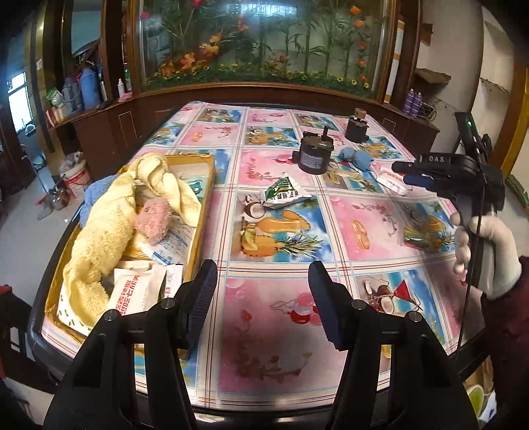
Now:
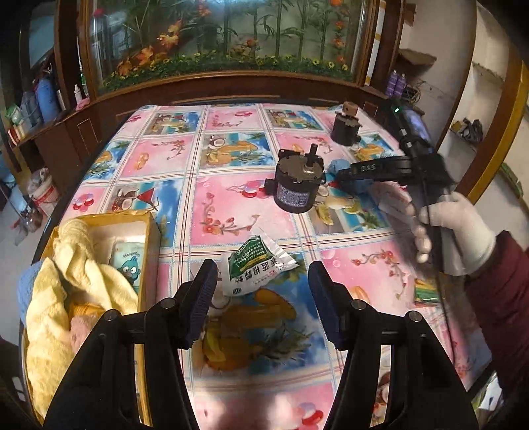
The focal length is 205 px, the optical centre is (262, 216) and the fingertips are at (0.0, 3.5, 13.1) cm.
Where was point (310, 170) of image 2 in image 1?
[324, 143]
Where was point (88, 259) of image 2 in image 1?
[167, 172]
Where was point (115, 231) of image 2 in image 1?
[182, 168]
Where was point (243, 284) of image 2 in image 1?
[275, 202]
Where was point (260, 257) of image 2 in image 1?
[288, 187]
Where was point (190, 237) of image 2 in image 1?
[238, 179]
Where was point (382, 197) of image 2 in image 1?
[380, 175]
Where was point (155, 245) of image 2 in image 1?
[212, 182]
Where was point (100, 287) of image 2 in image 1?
[174, 189]
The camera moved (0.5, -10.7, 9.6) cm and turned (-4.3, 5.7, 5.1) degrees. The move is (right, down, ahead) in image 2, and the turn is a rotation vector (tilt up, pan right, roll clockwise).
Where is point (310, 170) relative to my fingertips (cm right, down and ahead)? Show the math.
In image 1: (324, 143)
Lens distortion: too large to triangulate
Depth by eye ≈ 23.5 cm
Right of the camera ≈ 5.8 cm
Down from the camera ≈ -5.5 cm
Offset = (right, down, depth) - fingertips = (5.8, -5.5, 23.5) - (0.0, 3.5, 13.1) = (5.8, -9.0, 10.4) cm
Between the fingers? no
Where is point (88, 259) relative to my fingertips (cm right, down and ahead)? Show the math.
In image 1: (167, 172)
Lens distortion: too large to triangulate
Depth by eye ≈ 13.9 cm
Right of the camera ≈ -16.5 cm
Down from the camera ≈ 4.1 cm
Offset = (right, down, depth) - fingertips = (-16.5, 4.1, 13.9) - (0.0, 3.5, 13.1) = (-16.5, 0.6, 0.8) cm
Between the fingers? no
